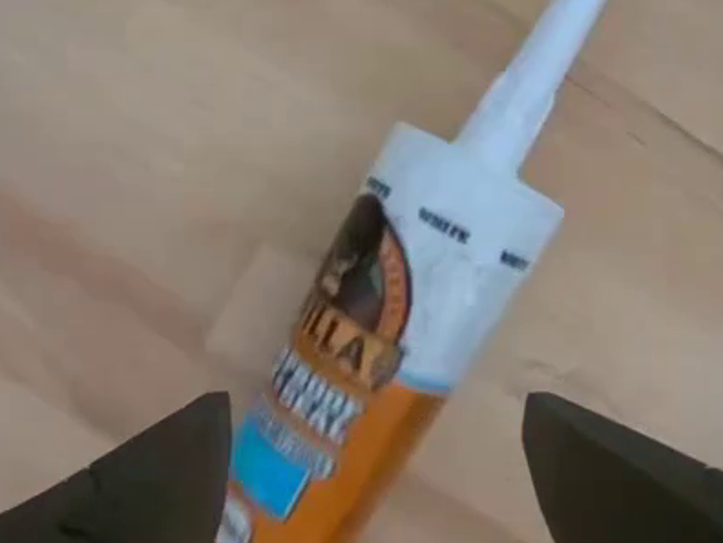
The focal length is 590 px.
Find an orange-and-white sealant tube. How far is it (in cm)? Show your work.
Location: (446, 231)
Endpoints: (321, 264), (475, 352)
Size in the image = √((475 − 321)² + (352 − 264)²) = 177 px
Physical size ≈ 4.1 cm
Depth = focal length × physical size ÷ size in the image = 590 × 4.1 ÷ 177 = 13.7 cm
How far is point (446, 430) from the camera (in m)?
0.194
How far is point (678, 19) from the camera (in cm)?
15.3
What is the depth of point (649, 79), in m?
0.158
